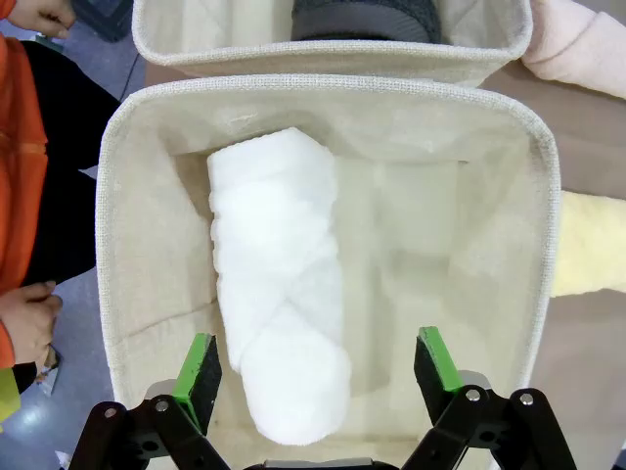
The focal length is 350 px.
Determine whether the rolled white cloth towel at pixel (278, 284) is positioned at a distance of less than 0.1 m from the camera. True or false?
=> false
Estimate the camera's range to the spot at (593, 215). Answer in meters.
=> 0.199 m
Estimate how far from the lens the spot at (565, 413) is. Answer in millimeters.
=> 287 mm
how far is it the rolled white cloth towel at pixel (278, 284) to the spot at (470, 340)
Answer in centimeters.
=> 13.7 cm
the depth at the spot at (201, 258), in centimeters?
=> 24.7 cm
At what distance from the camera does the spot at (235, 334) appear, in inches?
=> 8.9 in
